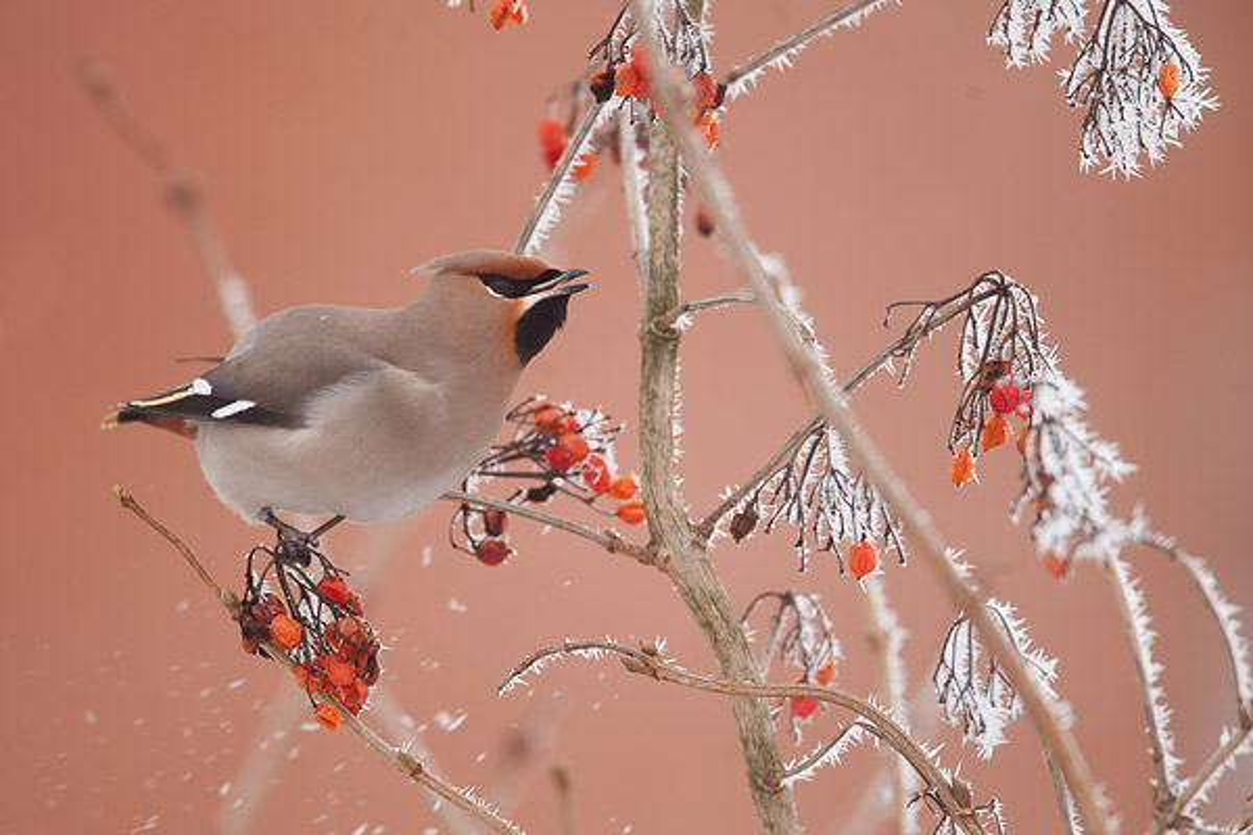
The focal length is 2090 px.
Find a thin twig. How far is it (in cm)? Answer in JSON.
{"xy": [844, 389], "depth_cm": 69.2}
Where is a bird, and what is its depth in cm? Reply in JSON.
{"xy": [366, 393], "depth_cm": 79.5}
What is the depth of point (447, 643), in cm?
109.8
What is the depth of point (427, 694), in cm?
108.6
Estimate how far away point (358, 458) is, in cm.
78.2
